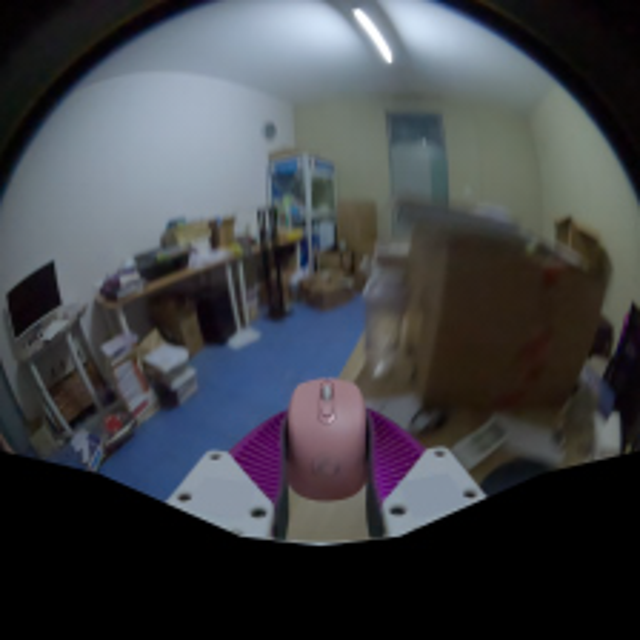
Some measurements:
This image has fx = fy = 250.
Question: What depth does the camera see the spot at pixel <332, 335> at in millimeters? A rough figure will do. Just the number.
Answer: 2240

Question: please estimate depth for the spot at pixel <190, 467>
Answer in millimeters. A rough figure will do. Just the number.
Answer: 992

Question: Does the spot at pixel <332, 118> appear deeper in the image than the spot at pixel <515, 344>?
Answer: Yep.

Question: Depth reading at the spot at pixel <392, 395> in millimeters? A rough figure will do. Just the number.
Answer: 481

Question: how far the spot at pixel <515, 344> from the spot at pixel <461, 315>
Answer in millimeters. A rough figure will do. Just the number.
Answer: 126

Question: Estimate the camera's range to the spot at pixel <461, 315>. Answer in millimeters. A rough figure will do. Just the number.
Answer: 343

